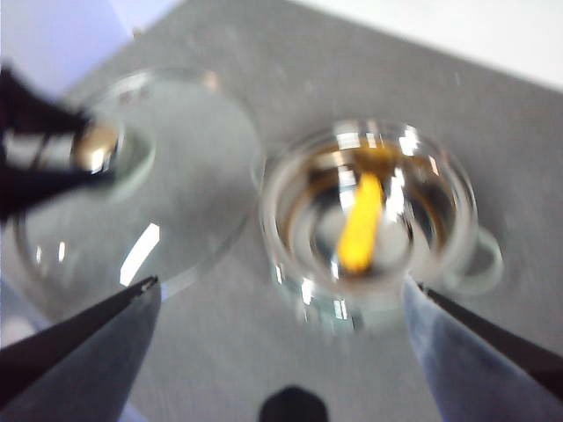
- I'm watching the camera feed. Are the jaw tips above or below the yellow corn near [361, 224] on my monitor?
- Below.
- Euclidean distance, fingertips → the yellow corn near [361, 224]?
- 38.0 cm.
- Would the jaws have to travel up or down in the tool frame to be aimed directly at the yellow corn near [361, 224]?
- Down.
